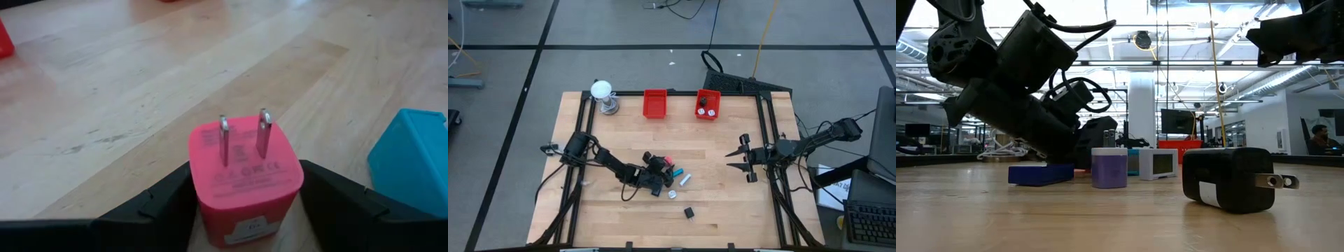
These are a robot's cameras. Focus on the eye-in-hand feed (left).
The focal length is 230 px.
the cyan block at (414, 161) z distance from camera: 0.079 metres
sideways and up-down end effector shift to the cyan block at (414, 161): 0.056 metres to the right, 0.018 metres up
